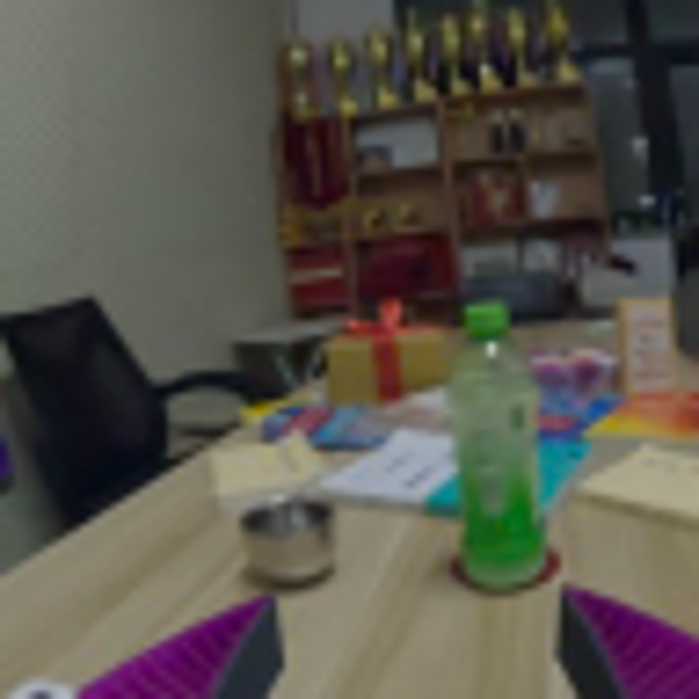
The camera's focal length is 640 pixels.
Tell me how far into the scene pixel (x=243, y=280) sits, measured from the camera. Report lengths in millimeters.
Around 3147 millimeters.
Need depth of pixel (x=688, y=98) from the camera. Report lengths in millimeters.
I'd estimate 3070 millimeters.
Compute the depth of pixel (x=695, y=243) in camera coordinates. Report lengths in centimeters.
320.3 centimeters or so.
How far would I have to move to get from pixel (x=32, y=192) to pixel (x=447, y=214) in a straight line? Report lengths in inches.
My estimate is 87.5 inches.
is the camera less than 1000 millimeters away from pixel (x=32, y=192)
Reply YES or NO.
NO
